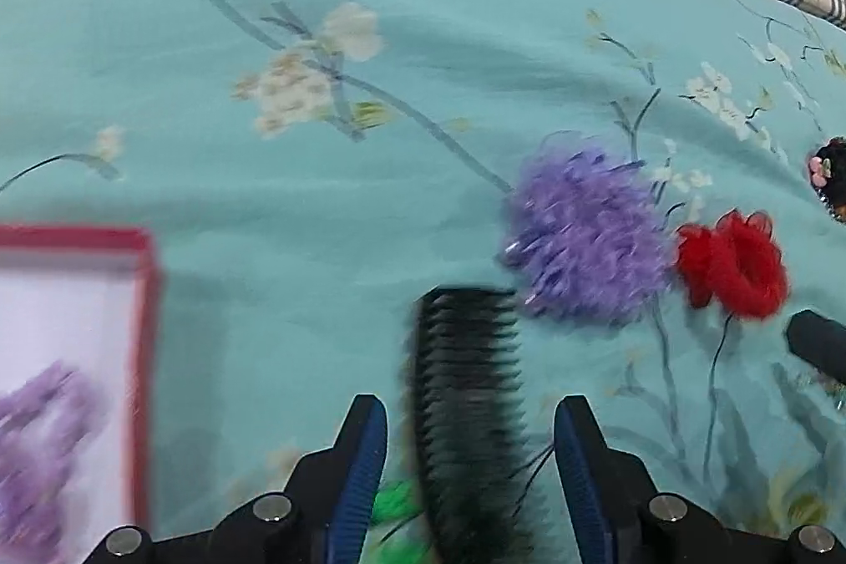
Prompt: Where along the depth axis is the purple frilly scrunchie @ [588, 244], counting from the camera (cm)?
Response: Around 20.5 cm.

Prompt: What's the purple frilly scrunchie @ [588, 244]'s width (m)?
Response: Best guess: 0.070 m.

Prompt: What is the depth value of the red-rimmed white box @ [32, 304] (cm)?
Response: I'd say 14.6 cm.

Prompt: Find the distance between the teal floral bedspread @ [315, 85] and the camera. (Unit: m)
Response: 0.217 m.

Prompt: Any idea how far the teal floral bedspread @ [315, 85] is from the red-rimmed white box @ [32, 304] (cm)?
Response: They're about 15.6 cm apart.

